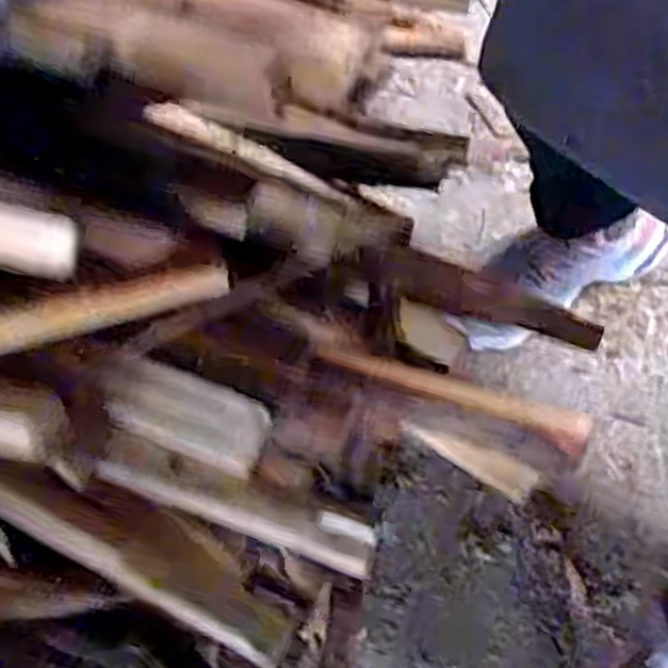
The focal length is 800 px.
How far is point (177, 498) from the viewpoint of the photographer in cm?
26.6

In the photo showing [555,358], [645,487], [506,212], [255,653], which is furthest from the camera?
[506,212]

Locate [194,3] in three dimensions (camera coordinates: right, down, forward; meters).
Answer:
(-0.068, -0.159, 0.396)

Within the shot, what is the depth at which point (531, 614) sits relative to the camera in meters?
0.585

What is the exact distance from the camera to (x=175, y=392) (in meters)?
0.276

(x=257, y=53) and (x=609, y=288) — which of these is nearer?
(x=257, y=53)

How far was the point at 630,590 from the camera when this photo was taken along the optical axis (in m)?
0.596

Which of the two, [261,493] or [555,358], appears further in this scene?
[555,358]

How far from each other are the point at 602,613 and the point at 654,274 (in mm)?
329

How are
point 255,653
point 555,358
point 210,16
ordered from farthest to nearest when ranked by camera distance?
point 555,358, point 210,16, point 255,653

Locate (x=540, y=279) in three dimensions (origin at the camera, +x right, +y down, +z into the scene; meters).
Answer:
(0.179, -0.046, 0.704)

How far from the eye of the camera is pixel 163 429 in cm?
27.1

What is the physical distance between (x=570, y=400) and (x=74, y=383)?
530 millimetres

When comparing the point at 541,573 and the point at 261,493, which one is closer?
the point at 261,493

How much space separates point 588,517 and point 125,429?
1.541ft

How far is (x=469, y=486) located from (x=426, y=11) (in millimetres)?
368

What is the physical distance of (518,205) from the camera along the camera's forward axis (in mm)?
824

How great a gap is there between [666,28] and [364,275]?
0.176 m

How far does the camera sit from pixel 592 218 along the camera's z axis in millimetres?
587

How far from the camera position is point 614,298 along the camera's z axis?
0.740 meters

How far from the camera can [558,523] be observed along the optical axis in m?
0.626

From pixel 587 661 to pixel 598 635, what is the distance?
0.85 inches

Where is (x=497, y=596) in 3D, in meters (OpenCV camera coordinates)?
(0.123, 0.199, 0.596)
